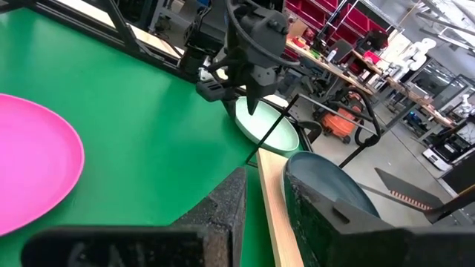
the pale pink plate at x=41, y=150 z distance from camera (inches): 11
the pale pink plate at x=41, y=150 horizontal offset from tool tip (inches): left 10
